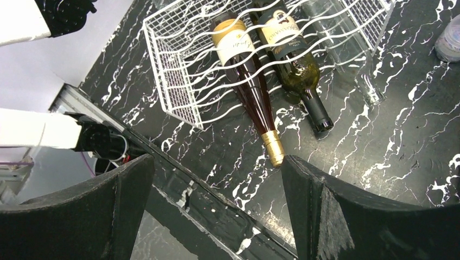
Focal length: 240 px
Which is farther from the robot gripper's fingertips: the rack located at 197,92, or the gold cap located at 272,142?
the rack

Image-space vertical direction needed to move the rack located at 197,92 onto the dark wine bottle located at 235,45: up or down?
up

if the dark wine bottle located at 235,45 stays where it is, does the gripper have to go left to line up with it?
no

